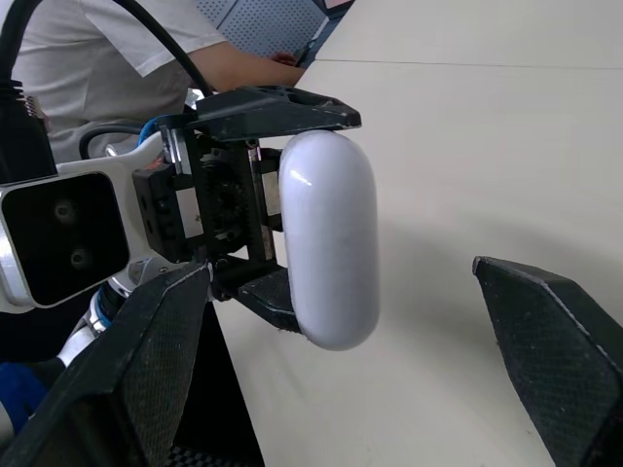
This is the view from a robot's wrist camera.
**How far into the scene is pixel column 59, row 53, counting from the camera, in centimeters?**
75.1

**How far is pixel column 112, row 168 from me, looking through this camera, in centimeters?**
15.1

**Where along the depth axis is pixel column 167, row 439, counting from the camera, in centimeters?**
7.0

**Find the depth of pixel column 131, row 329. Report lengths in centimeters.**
6.7

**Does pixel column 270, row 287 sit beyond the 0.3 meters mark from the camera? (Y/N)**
N.

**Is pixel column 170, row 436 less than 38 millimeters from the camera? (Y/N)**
N.

